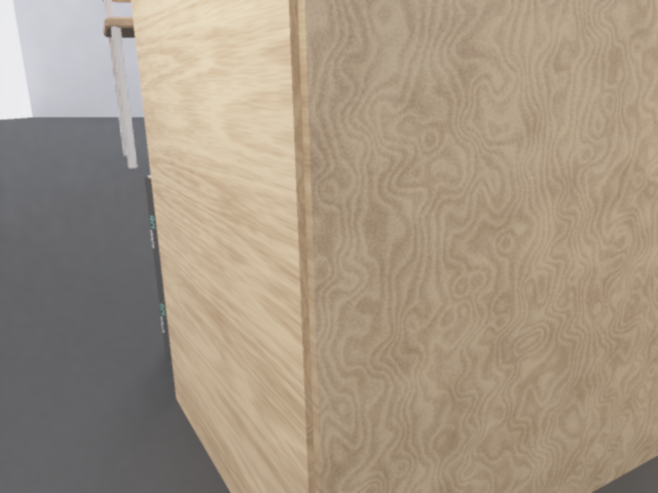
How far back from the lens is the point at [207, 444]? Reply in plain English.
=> Somewhere near 0.409 metres.
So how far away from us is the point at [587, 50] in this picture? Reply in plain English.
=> Somewhere near 0.265 metres.
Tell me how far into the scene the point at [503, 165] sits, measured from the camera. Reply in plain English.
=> Looks like 0.255 metres.
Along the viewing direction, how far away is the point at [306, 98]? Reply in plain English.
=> Approximately 0.200 metres.
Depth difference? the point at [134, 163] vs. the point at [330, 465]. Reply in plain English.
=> Close to 1.591 metres.
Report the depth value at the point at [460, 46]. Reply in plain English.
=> 0.227 metres.
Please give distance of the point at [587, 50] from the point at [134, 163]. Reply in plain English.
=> Around 1.754 metres, point to point.
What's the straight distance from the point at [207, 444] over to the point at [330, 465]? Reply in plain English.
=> Approximately 0.192 metres.
